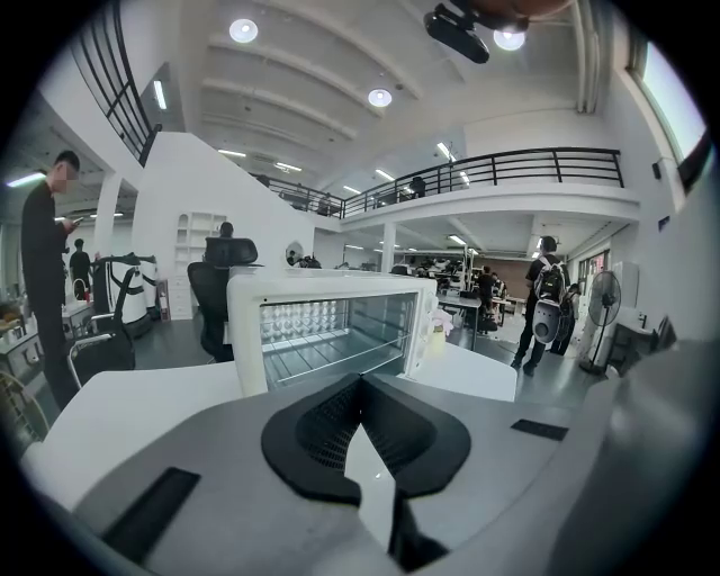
Could you estimate how far the point at (368, 218) is from the camera? In metres, please. 5.24
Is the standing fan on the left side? No, the standing fan is on the right side.
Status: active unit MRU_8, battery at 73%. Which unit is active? The active unit is MRU_8.
Relative to the camera, is the oven at (332, 327) farther off than the point at (333, 250)? no
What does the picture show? A fisheye view from a gripper shows a white toaster oven on a table in a bright two-level workspace with several people, chairs and a standing fan.
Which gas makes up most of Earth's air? Nitrogen makes up most of Earth's air.
